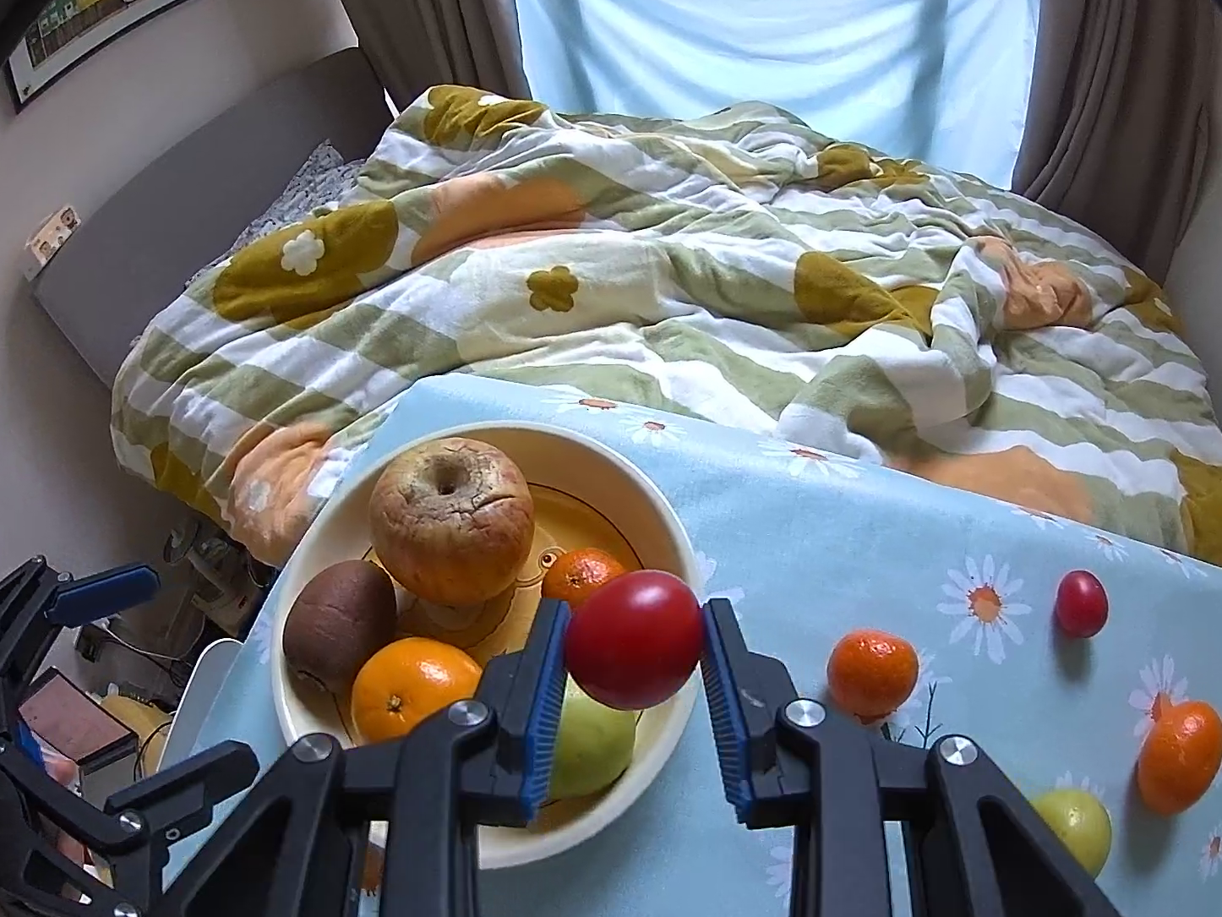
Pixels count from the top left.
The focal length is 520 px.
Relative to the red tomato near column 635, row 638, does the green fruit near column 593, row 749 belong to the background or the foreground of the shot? the background
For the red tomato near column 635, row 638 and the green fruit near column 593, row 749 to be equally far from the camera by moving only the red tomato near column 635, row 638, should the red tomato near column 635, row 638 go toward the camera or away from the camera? away from the camera
